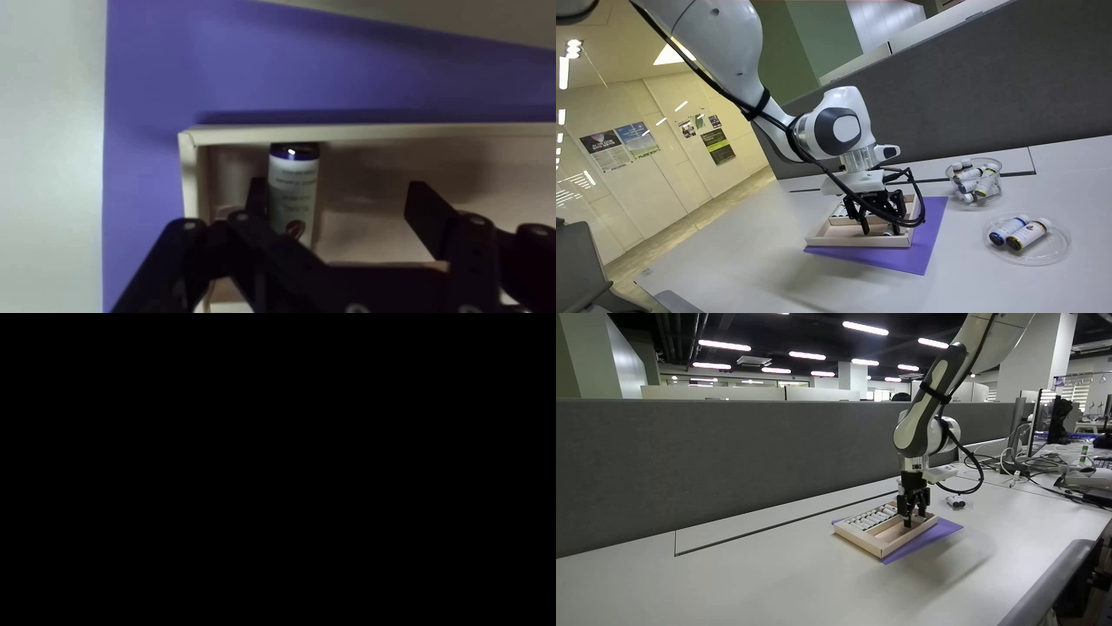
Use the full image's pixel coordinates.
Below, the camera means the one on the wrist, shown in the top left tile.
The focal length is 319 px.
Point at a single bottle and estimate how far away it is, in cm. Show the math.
Position in the image: (294, 186)
Opposite edges: (269, 191), (315, 196)
Apparent size = √((315 - 269)² + (196 - 191)²) = 46 px
Physical size ≈ 2.2 cm
Depth = focal length × physical size / apparent size = 319 × 2.2 / 46 = 15.3 cm
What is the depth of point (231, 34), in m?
0.155
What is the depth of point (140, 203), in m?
0.174
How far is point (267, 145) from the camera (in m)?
0.164
